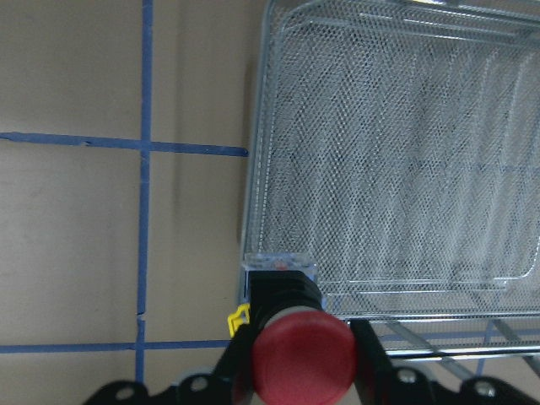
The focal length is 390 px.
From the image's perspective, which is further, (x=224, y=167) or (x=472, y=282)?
(x=472, y=282)

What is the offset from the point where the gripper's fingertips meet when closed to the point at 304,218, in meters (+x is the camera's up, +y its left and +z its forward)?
(0.040, -0.025, 0.284)

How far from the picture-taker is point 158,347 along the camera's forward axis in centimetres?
47.8

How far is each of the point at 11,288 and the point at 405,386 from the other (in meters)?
0.460

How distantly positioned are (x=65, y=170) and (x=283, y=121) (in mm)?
235

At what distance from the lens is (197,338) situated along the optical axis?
48.5 centimetres

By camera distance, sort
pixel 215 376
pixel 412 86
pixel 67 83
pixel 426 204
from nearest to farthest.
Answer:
pixel 215 376
pixel 67 83
pixel 412 86
pixel 426 204

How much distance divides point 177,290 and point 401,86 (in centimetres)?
34.4

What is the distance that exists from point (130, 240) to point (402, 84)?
1.136ft

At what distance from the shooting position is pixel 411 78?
42.7 centimetres

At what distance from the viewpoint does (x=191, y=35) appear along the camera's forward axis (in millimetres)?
401

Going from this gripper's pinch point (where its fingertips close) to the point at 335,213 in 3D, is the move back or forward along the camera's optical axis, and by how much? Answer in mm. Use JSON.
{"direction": "forward", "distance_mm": 287}

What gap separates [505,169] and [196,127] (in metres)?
0.364

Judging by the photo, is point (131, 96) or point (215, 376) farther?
point (131, 96)

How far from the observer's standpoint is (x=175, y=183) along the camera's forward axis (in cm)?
43.4

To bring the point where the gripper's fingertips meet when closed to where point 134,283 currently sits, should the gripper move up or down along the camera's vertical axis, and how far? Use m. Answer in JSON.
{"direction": "down", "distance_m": 0.036}

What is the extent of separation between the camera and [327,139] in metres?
0.430

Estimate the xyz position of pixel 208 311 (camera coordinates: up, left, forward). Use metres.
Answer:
(-0.133, 0.077, 0.479)

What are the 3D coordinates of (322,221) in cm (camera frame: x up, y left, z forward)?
(-2.2, -5.8, 44.7)

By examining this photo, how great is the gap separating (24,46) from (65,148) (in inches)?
4.00

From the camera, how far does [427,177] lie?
45.4 centimetres

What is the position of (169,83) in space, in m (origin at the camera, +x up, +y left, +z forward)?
(0.123, 0.107, 0.408)

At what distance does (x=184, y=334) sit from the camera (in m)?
0.480

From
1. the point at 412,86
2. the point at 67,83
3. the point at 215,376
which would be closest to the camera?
the point at 215,376

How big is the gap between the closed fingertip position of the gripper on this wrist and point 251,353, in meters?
0.029

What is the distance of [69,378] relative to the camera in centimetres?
46.8

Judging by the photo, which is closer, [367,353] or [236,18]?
[367,353]
